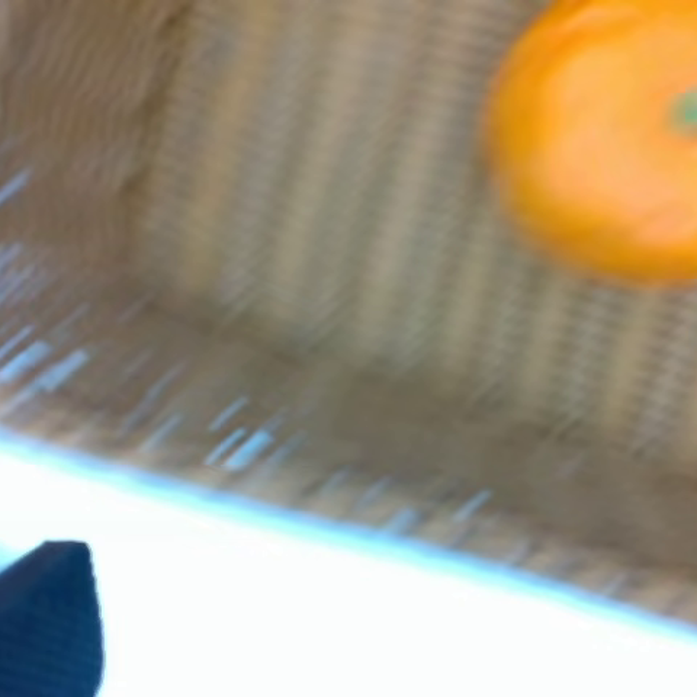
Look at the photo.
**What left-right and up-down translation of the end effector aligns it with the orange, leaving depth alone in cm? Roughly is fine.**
Pointing the fingers straight at the orange calls for a shift of 6 cm right and 4 cm up.

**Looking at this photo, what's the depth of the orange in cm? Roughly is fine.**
Judging by eye, the orange is 21 cm from the camera.

